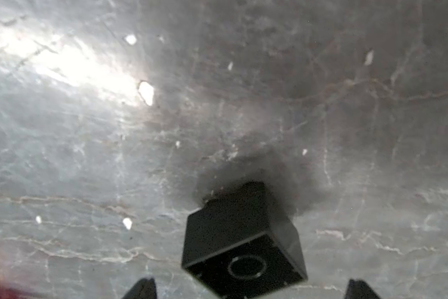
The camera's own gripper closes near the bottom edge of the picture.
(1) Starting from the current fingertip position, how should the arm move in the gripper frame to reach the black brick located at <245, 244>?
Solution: Left by 4 millimeters / up by 12 millimeters / forward by 8 millimeters
